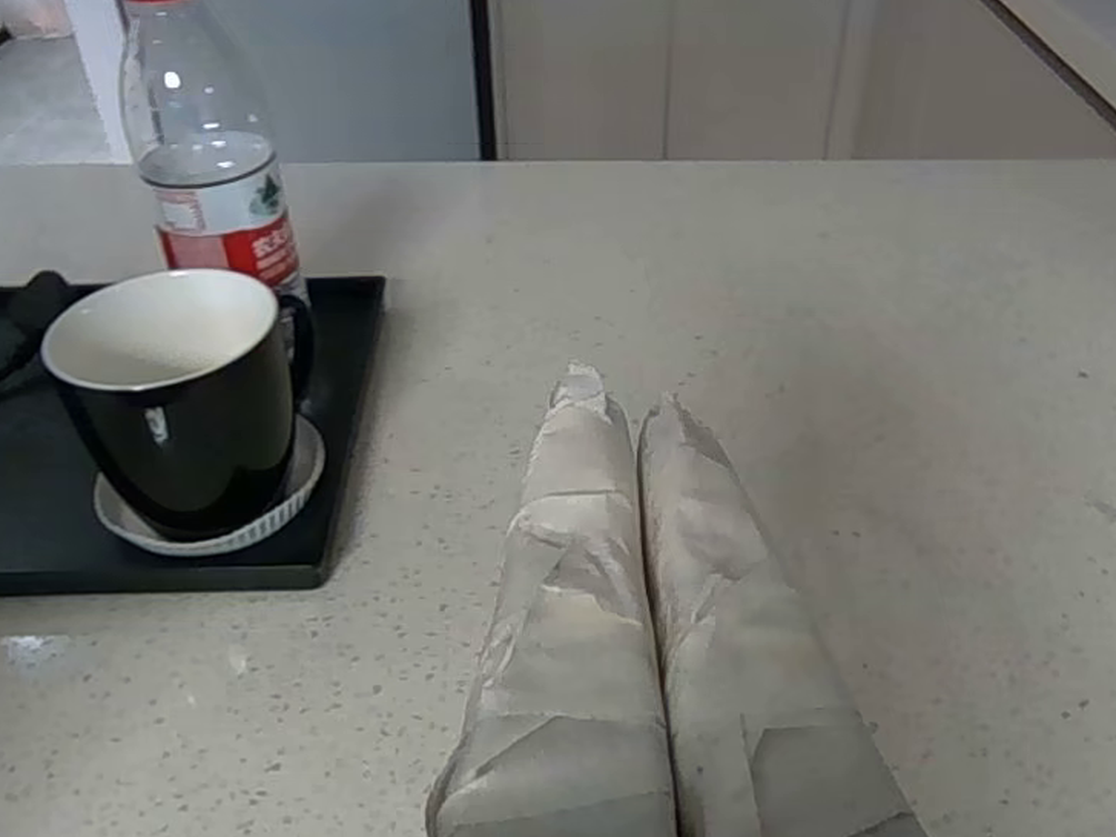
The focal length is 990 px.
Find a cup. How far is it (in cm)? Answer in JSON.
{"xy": [212, 413], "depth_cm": 38.6}
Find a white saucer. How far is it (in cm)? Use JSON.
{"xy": [117, 513], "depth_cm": 43.2}
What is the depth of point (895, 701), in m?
0.372
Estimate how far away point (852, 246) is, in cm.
61.5
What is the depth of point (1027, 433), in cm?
48.6
